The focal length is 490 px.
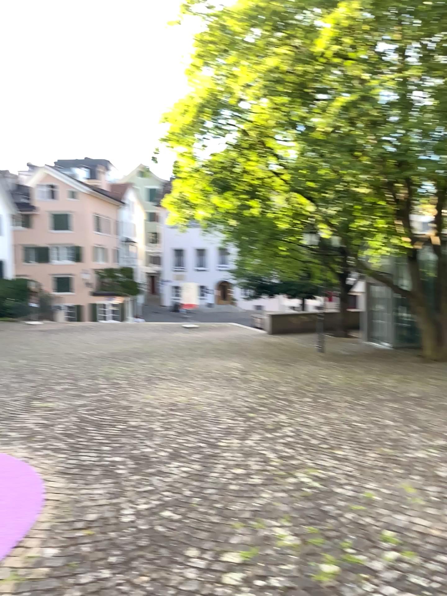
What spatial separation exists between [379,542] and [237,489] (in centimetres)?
105

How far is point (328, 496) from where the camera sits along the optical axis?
10.4 feet

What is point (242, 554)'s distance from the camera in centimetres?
249

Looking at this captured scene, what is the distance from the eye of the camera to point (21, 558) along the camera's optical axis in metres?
2.54

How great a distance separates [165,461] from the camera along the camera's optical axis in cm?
400

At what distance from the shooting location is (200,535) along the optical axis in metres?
2.70

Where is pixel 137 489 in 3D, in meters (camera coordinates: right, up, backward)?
(-0.59, -1.37, -3.42)

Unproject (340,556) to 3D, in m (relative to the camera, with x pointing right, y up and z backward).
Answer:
(0.58, -1.31, -2.44)

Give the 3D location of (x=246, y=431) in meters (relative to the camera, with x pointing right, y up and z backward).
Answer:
(0.24, -1.35, -4.80)

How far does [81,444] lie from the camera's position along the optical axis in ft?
15.1

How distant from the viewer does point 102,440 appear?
4727 mm

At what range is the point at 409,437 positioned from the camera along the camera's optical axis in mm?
4422

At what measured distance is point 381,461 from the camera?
381 cm

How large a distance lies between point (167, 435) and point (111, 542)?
2085 millimetres
